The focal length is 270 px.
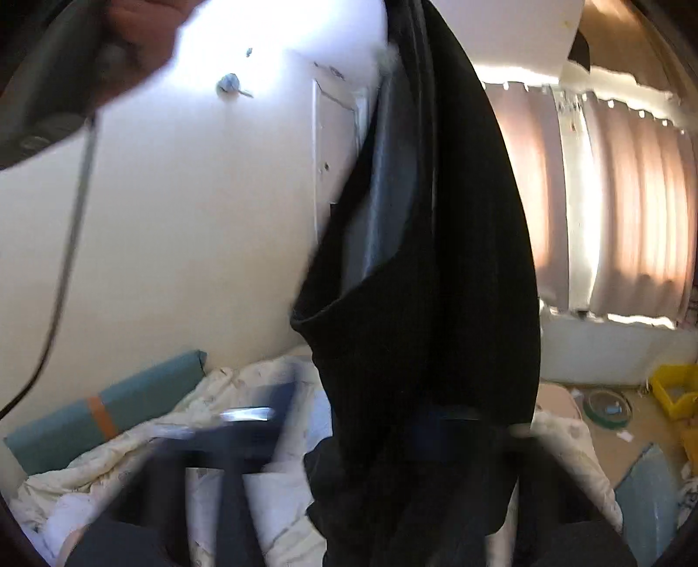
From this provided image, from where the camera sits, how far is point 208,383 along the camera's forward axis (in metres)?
0.888

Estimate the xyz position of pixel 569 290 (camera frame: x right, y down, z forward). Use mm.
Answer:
(1486, -11, 1360)

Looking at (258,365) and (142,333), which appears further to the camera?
(258,365)

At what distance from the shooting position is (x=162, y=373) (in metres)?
0.763

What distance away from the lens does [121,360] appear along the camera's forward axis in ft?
2.213

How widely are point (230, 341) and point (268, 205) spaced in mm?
680

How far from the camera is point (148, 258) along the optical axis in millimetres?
759

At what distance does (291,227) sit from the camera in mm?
1427

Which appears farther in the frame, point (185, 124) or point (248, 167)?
point (248, 167)

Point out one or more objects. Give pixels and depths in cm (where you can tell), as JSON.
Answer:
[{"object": "black garment", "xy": [436, 305]}, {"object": "bed", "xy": [244, 384], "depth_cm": 97.8}]

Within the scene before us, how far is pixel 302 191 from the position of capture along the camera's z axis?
146.3cm

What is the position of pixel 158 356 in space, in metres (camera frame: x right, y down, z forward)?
(-0.714, 0.246, 0.820)

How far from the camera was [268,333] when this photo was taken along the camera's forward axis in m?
1.366

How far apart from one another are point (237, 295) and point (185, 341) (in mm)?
332

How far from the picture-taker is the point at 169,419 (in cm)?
73.1

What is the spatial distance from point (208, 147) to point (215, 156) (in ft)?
0.174

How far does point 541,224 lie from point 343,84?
171.6cm
